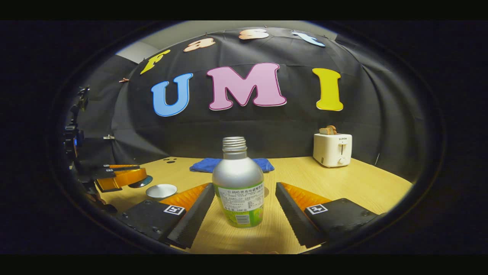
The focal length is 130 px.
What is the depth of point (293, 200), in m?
0.099
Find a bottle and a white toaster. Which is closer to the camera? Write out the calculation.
Bottle: at (238, 178), depth ≈ 14.1 cm
White toaster: at (333, 145), depth ≈ 38.4 cm
Comparison: 14.1 < 38.4
Closer to the camera: bottle
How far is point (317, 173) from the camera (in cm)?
37.5
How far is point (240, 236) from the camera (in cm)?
15.6
